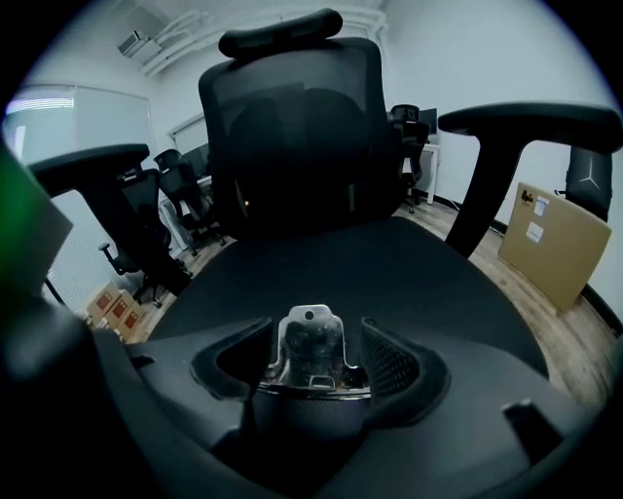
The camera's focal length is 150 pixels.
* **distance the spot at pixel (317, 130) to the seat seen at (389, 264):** 29.5cm.
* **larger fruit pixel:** Not found.
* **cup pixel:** No cup visible.
